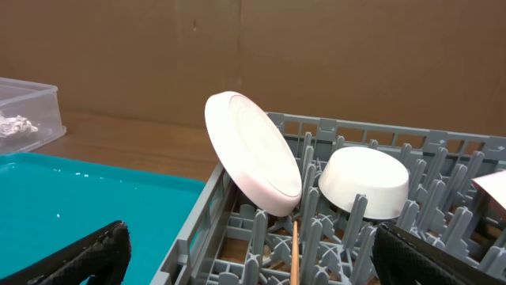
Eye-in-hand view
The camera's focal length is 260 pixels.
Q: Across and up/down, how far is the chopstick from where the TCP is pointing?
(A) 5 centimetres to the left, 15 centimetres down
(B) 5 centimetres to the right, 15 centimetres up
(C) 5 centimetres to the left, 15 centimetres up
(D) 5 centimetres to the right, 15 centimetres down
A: (D) 5 centimetres to the right, 15 centimetres down
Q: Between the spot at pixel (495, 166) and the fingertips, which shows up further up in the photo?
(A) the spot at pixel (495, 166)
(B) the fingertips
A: (A) the spot at pixel (495, 166)
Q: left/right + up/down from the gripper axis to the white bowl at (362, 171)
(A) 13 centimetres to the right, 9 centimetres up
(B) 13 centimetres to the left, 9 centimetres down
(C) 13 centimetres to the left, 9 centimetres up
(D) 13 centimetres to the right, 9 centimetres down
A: (D) 13 centimetres to the right, 9 centimetres down
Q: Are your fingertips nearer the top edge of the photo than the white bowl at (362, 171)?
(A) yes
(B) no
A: (B) no
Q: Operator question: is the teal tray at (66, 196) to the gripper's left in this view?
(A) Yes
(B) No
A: (A) Yes
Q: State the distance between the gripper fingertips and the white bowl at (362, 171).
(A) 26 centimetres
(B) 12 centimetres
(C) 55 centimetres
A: (A) 26 centimetres
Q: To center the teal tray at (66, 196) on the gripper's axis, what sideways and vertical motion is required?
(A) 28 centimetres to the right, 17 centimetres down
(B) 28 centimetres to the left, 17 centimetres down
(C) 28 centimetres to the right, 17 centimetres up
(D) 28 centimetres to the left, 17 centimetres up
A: (B) 28 centimetres to the left, 17 centimetres down
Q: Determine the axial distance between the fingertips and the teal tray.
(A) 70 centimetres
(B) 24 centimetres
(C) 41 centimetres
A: (B) 24 centimetres
